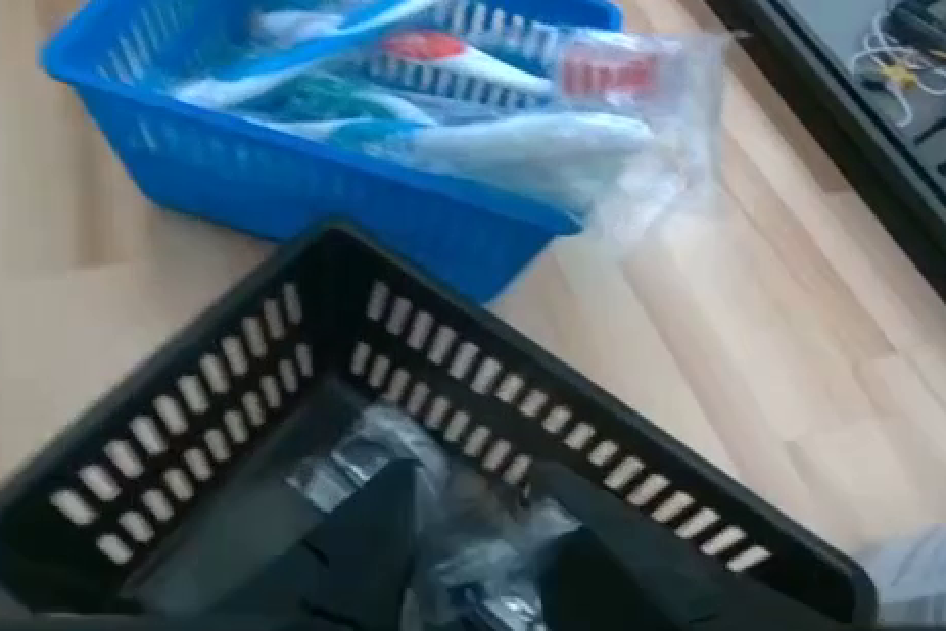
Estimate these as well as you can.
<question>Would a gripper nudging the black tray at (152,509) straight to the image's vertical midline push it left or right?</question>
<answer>right</answer>
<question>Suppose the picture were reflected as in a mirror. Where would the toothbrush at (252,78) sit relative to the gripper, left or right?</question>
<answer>right</answer>
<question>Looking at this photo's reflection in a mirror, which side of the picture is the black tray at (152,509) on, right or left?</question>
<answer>right</answer>
